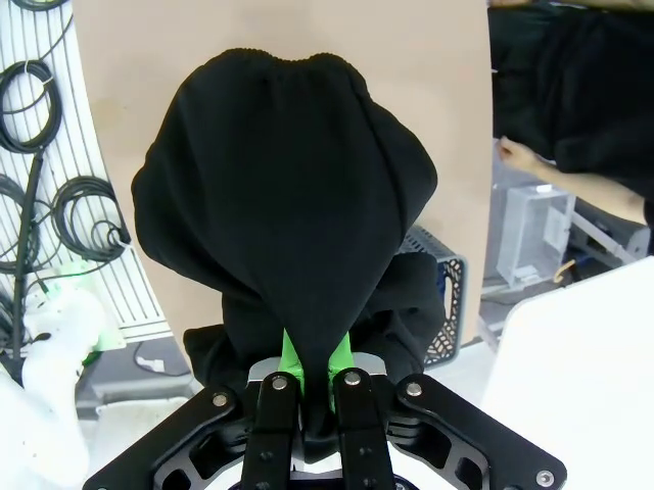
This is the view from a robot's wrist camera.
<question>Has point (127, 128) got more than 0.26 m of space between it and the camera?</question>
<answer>Yes.</answer>
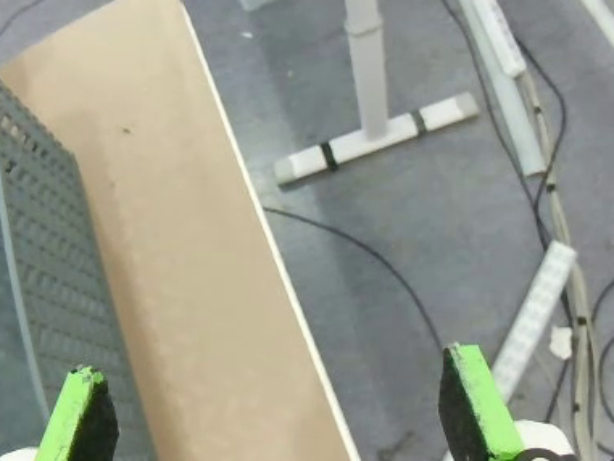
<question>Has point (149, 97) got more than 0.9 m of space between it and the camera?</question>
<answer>No.</answer>
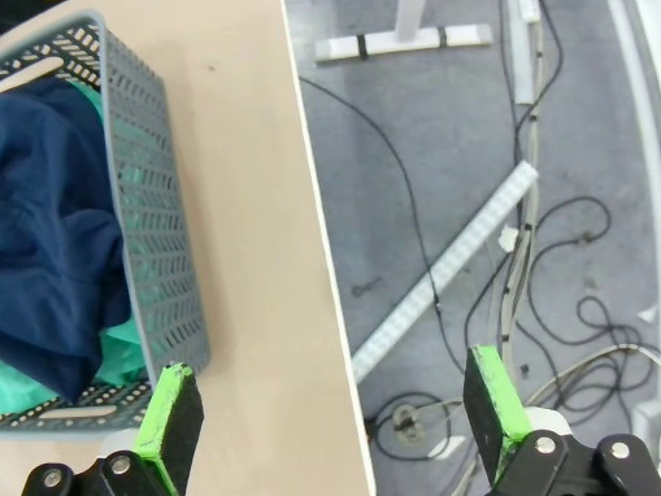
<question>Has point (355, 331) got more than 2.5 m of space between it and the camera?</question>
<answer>No.</answer>
